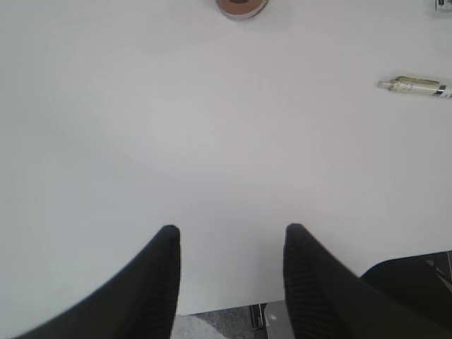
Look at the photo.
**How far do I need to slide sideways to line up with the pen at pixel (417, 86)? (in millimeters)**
182 mm to the right.

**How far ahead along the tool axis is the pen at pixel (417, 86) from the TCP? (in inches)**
Roughly 9.6 in.

